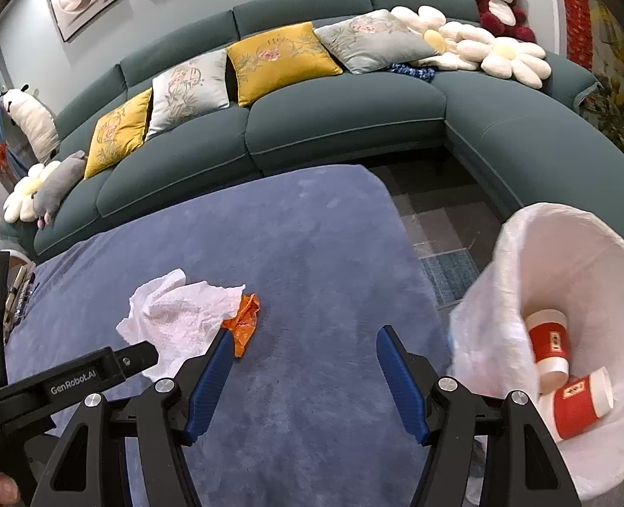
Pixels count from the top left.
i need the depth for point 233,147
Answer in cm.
Estimated at 80.2 centimetres.
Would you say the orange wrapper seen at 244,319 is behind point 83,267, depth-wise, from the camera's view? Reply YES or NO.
NO
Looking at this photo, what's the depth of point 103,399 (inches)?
2.3 inches.
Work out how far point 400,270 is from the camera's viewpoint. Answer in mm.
I'd say 267 millimetres.
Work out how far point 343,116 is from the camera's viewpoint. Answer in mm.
Roughly 759 millimetres from the viewpoint.
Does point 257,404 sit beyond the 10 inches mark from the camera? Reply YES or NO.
NO
